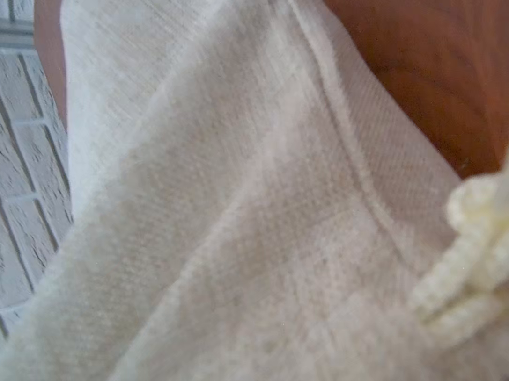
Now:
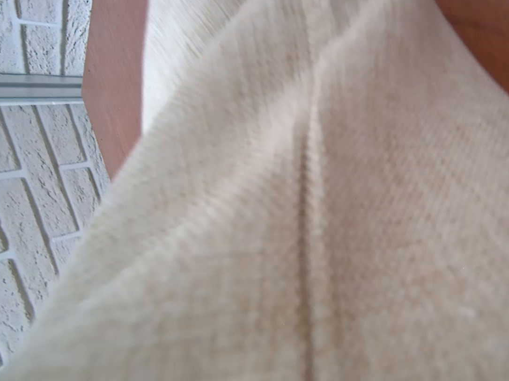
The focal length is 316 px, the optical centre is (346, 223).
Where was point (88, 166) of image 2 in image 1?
[44, 123]
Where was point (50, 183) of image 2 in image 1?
[1, 139]
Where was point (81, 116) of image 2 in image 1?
[36, 68]
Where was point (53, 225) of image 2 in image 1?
[6, 184]
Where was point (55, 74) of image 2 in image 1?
[4, 17]
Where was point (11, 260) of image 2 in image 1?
out of view
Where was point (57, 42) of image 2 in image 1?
out of view
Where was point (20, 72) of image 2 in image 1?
out of view
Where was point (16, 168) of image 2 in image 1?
out of view
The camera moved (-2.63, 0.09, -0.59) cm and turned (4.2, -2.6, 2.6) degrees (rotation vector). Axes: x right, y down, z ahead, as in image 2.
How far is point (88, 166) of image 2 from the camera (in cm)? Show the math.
In image 1: (44, 123)
Lens distortion: small, but non-square pixels can throw off triangulation
Depth by eye ≈ 59.3 cm
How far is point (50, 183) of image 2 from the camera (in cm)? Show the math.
In image 1: (1, 139)
Lens distortion: small, but non-square pixels can throw off triangulation
Depth by eye ≈ 55.7 cm
